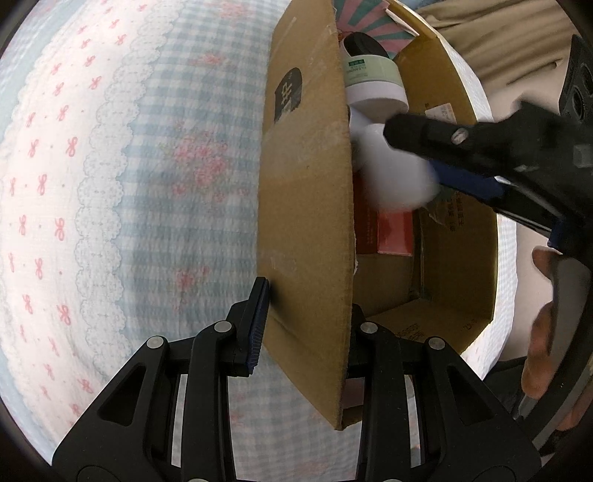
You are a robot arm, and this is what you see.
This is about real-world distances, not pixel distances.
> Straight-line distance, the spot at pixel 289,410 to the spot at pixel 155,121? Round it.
Around 23 cm
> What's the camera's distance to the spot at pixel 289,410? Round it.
Around 14 cm
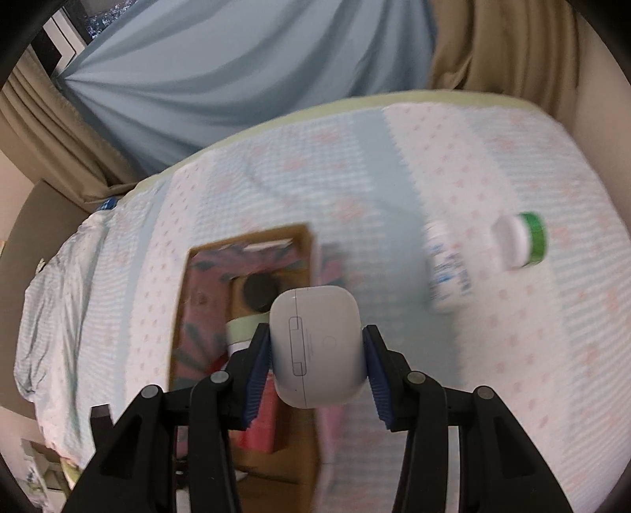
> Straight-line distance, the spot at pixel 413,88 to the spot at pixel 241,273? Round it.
Around 79 cm
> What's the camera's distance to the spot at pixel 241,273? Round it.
Around 34 cm
